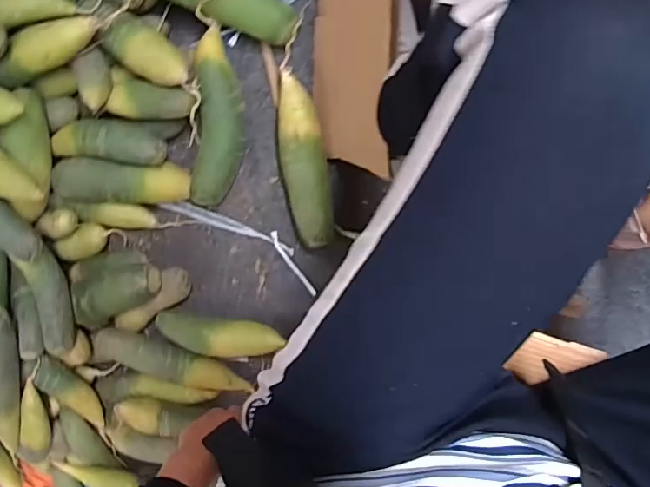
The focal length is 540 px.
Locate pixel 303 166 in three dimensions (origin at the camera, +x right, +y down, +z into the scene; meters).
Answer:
(-0.025, -0.089, 0.617)

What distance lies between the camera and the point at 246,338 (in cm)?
68.0

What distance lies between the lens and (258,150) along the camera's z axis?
2.244 ft

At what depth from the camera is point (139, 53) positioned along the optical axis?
0.581m

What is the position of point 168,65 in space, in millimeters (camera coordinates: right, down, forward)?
(-187, -204, 582)

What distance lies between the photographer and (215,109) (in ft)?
2.053

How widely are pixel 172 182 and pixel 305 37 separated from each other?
24.8 cm

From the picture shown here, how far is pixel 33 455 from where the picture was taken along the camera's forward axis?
0.670m

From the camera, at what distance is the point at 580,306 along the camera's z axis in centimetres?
60.8

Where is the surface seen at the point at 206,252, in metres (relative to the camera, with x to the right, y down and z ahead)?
(-0.161, 0.013, 0.714)

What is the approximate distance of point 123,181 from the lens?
0.656 m

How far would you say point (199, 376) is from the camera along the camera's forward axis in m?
0.707

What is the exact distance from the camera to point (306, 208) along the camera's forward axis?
2.096ft
